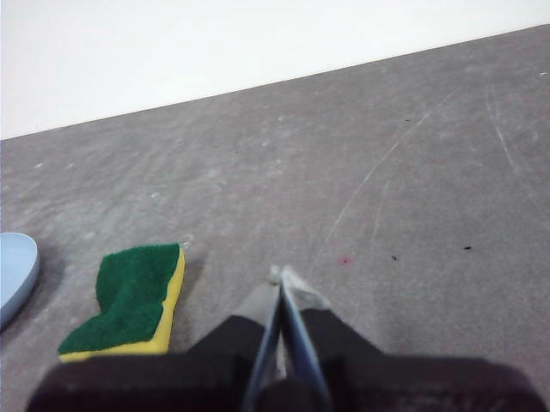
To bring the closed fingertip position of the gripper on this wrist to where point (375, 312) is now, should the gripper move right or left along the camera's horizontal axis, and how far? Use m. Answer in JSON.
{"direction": "right", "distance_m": 0.063}

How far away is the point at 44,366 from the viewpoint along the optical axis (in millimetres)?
285

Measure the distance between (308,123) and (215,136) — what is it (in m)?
0.14

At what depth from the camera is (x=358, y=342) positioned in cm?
8.5

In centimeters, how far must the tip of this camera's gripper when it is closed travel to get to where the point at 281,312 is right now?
2.0

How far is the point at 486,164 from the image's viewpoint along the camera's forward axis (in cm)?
36.6

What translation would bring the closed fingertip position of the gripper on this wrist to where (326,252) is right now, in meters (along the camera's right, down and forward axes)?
(0.036, 0.014, 0.183)

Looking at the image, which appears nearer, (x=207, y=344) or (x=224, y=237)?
(x=207, y=344)

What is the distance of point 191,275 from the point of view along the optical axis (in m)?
0.33

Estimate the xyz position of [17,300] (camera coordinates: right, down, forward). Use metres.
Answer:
(-0.227, 0.083, 0.334)

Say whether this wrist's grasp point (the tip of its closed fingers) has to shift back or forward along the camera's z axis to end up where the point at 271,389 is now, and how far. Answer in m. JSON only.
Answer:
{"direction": "back", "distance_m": 0.058}

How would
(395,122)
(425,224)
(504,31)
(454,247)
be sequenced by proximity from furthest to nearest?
1. (504,31)
2. (395,122)
3. (425,224)
4. (454,247)

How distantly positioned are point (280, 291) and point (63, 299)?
309 millimetres

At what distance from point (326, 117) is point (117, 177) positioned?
305 millimetres

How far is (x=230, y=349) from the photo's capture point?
8.0cm

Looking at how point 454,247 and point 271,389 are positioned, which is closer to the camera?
point 271,389

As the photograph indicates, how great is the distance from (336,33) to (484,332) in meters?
0.60

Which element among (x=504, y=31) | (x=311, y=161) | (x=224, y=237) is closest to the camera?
(x=224, y=237)

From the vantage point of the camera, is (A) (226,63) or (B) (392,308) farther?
(A) (226,63)

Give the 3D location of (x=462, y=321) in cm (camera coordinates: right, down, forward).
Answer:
(11.1, 7.2, 23.9)

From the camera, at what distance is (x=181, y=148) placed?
1.892 feet

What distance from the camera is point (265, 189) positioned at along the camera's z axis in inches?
16.64

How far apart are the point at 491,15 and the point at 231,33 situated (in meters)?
0.45

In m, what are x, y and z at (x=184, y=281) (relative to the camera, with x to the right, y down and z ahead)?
(-0.082, 0.065, 0.328)

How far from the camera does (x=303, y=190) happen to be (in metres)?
0.40

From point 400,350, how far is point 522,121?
313 mm

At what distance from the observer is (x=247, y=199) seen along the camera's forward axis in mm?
414
